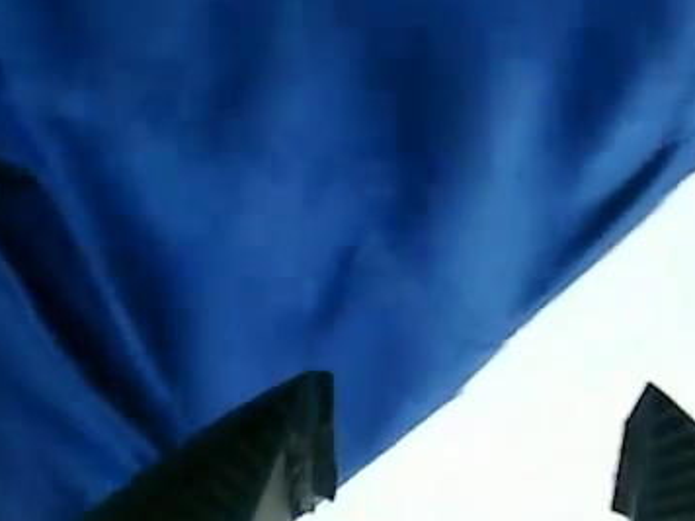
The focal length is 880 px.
### I want to know how far the spot at pixel (12, 473) is from the camera. Give it in centimeters. Answer in a sentence.
Along the camera's viewing axis, the spot at pixel (12, 473) is 18.7 centimeters out.

### If I'm looking through this camera, how far away is the spot at pixel (424, 293), in centimeters? Answer in a sentence.
Along the camera's viewing axis, the spot at pixel (424, 293) is 19.2 centimeters out.

### For this image, determine the depth of the spot at pixel (123, 127). Give it in centimeters. Answer in a sentence.
The picture puts the spot at pixel (123, 127) at a depth of 17.3 centimeters.

